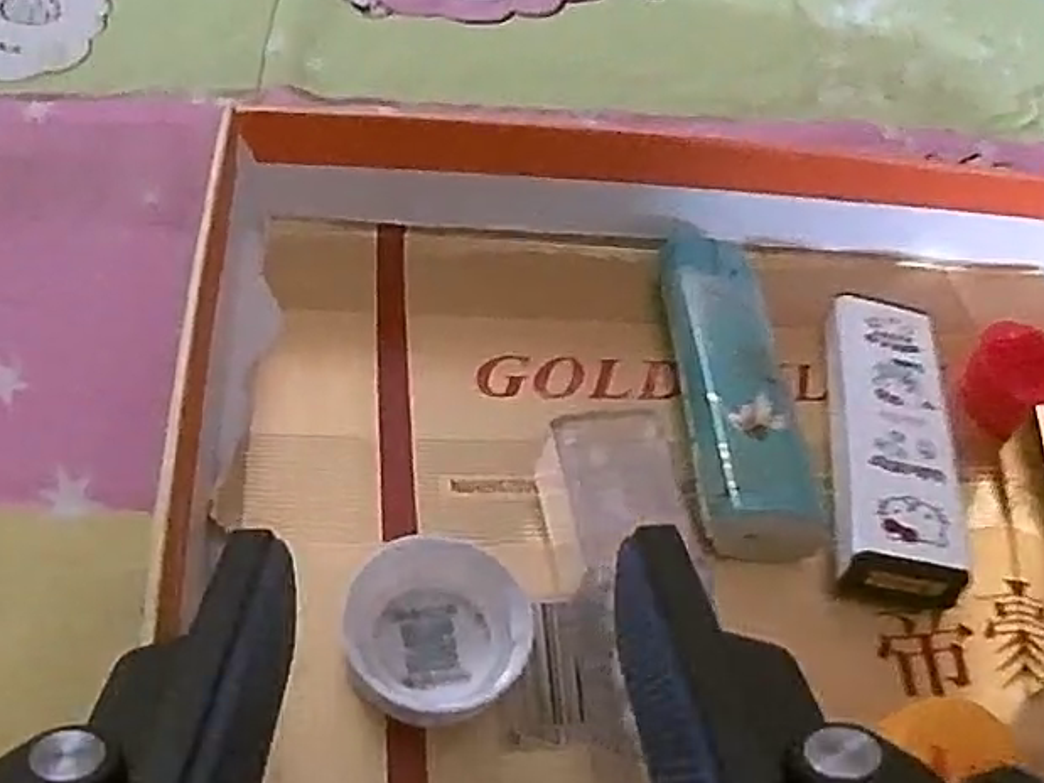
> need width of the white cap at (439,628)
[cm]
about 3.1 centimetres
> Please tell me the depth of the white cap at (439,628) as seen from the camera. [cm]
about 16.6 centimetres
